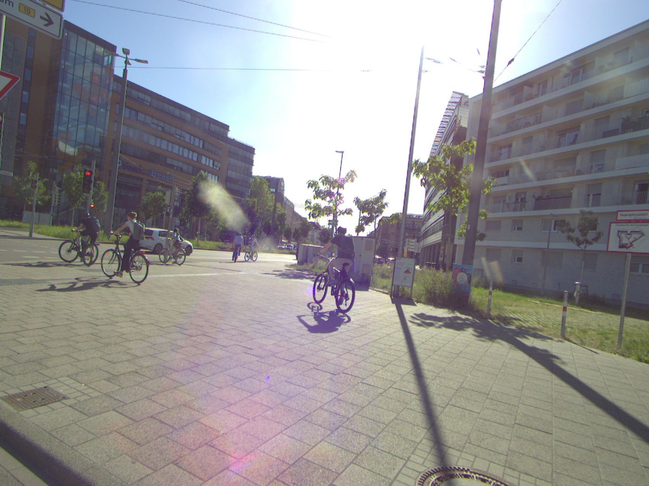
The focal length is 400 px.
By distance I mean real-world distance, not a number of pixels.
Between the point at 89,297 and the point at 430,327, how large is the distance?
257 inches

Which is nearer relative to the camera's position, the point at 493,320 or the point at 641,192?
the point at 493,320

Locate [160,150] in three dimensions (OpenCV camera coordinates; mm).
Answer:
(-32468, -17684, 78610)

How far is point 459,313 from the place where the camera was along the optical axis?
34.8 feet

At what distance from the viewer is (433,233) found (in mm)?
64857

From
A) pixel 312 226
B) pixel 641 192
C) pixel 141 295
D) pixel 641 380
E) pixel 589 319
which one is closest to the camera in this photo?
pixel 641 380

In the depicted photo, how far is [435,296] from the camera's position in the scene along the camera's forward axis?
1190cm

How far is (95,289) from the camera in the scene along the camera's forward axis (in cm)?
827

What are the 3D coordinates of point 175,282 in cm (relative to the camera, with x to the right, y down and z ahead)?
(-407, 103, 1075)

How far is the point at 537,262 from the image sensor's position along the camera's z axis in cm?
3958

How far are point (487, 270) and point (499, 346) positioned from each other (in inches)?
1636

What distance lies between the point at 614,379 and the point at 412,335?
281 cm

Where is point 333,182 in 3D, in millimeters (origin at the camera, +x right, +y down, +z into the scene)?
(515, -3377, 23468)

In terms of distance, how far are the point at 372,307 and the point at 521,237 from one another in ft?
119

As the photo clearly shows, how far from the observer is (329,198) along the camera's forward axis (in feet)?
77.3

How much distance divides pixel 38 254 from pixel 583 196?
39529mm

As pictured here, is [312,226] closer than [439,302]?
No

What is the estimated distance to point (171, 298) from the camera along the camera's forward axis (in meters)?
8.13

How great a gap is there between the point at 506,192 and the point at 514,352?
4167cm

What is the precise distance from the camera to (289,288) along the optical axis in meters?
12.1

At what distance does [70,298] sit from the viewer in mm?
7058

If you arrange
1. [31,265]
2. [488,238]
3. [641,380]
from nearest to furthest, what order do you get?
[641,380] → [31,265] → [488,238]
